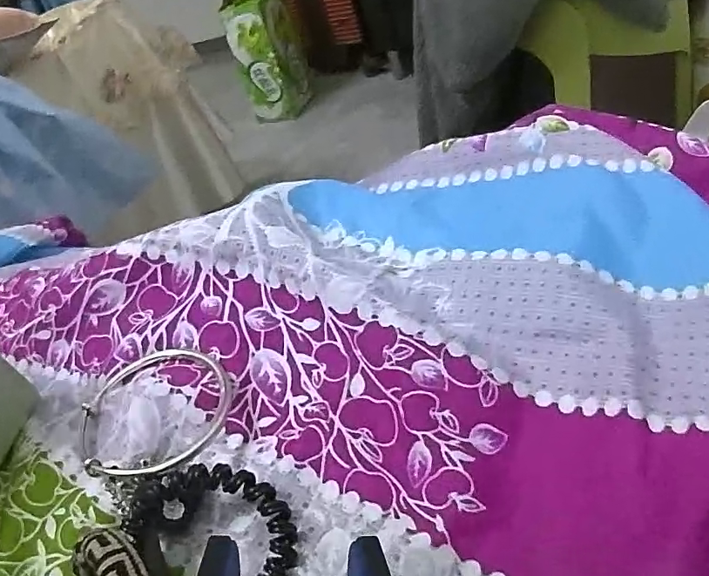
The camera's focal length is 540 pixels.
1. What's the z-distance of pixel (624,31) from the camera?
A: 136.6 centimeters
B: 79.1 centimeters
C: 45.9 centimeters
C
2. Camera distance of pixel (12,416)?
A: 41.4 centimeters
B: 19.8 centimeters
B
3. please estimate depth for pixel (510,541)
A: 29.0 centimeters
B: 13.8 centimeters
B
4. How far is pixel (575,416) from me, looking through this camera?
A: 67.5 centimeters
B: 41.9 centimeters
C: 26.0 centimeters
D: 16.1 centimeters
D
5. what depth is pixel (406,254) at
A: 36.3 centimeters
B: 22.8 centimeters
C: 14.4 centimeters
B
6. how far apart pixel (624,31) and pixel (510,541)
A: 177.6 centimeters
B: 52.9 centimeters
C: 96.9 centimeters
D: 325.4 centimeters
B
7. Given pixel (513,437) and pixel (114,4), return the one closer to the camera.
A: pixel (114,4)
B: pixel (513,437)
B
